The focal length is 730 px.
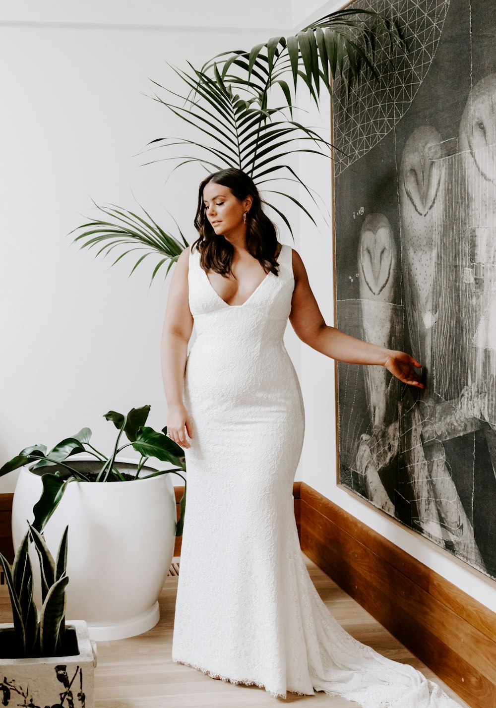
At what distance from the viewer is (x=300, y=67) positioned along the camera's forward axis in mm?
3566

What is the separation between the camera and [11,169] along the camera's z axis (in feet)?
11.2

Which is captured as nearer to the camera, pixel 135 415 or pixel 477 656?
pixel 477 656

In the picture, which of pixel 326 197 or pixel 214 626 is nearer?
pixel 214 626

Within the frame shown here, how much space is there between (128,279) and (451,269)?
1819 millimetres

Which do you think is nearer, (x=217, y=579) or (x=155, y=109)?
(x=217, y=579)

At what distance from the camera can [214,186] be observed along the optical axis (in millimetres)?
2328

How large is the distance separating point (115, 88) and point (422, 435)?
2.24 metres

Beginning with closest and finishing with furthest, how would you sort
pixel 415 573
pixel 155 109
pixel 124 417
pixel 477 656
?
1. pixel 477 656
2. pixel 415 573
3. pixel 124 417
4. pixel 155 109

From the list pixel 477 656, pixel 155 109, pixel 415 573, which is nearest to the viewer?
pixel 477 656

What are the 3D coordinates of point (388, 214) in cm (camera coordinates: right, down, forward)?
(50, -49, 260)

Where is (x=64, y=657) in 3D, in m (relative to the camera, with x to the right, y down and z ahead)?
(-0.45, 0.75, 1.81)

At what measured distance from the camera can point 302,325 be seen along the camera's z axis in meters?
2.52

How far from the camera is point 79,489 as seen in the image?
260cm

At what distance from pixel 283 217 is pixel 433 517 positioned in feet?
3.92

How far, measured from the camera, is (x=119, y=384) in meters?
3.57

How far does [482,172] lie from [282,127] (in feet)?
5.84

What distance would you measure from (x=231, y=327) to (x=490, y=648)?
3.91ft

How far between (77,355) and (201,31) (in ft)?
5.52

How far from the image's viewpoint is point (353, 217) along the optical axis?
2.91 meters

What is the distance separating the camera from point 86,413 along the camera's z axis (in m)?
3.54

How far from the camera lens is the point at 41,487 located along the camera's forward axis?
2.65 metres

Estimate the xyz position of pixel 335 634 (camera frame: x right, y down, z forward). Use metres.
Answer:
(0.30, 0.95, 2.50)
